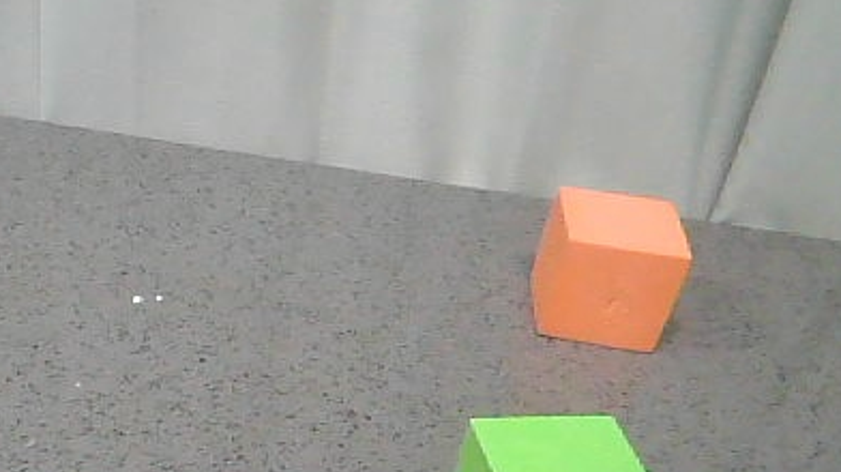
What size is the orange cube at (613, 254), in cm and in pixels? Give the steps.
Physical size ≈ 8.2 cm
Endpoints: (598, 344), (624, 194)
Apparent size = √((624 - 598)² + (344 - 194)²) = 152 px
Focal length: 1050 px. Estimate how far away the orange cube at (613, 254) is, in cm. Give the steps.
Depth = focal length × physical size / apparent size = 1050 × 8.2 / 152 = 56.6 cm
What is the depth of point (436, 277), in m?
0.603
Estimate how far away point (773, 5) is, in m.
0.612
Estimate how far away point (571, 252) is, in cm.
53.4
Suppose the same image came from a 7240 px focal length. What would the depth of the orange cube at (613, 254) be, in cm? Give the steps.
Depth = focal length × physical size / apparent size = 7240 × 8.2 / 152 = 390.6 cm
